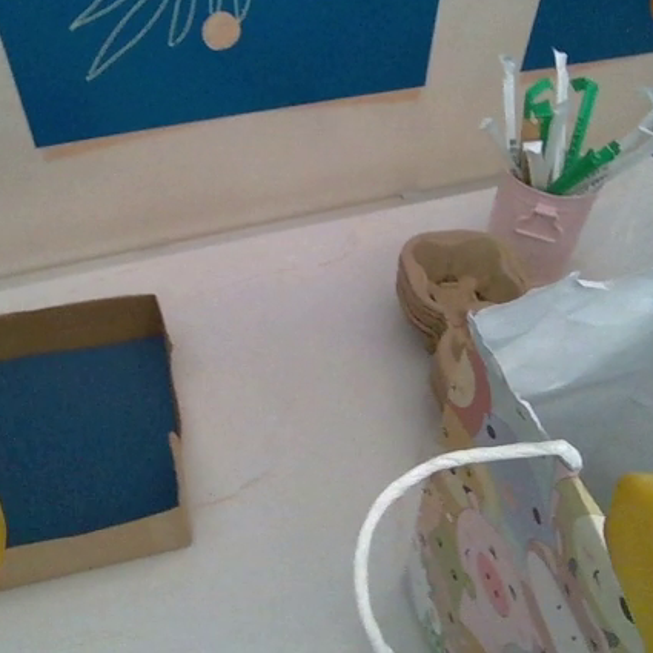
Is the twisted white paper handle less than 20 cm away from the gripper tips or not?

Yes

